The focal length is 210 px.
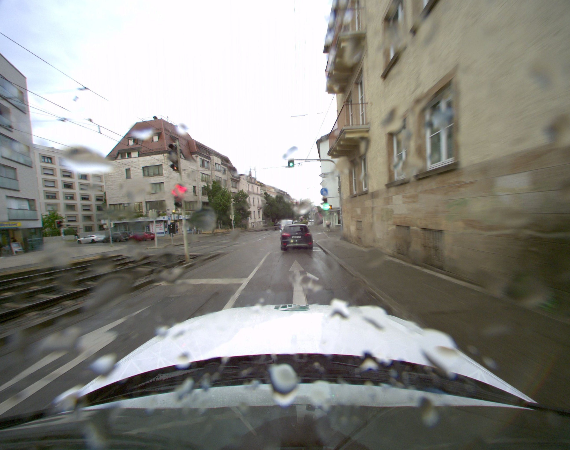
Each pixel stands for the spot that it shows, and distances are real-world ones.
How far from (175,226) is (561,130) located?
40.5 m

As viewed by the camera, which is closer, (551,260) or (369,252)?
(551,260)

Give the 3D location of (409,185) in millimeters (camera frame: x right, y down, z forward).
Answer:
(3542, -1100, 6290)

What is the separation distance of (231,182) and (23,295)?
2212 inches

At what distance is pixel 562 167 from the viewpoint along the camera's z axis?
8.95ft

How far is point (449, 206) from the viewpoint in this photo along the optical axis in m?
4.72

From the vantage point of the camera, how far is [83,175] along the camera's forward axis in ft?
188

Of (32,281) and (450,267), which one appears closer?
(450,267)

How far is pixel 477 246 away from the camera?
4057mm

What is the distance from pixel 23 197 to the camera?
71.7ft

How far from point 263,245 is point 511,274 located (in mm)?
13367

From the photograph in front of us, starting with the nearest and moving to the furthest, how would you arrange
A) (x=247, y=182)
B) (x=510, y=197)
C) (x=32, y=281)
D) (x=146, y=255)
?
(x=510, y=197), (x=32, y=281), (x=146, y=255), (x=247, y=182)

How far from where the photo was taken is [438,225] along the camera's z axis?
513cm

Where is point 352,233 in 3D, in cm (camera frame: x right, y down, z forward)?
(375, 59, 1256)

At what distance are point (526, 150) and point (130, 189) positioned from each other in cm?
5141

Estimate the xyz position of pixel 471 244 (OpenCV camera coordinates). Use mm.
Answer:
(3592, 393, 4196)

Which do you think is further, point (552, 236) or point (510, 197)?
point (510, 197)

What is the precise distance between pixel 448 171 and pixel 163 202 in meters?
43.2

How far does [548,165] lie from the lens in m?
2.86

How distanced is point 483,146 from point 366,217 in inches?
249

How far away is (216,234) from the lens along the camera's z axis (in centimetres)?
3525

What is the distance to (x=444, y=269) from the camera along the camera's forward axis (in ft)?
16.3

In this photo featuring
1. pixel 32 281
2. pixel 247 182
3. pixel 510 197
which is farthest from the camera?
pixel 247 182
